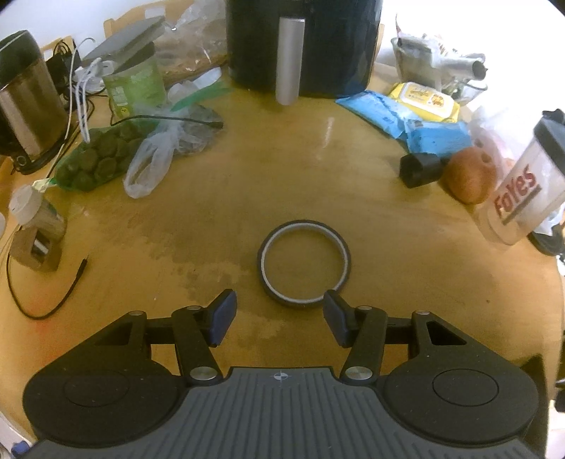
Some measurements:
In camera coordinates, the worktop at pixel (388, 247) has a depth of 260 millimetres.
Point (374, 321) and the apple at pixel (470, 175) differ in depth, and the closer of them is point (374, 321).
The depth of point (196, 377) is 58 millimetres.
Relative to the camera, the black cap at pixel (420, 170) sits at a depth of 271 millimetres.
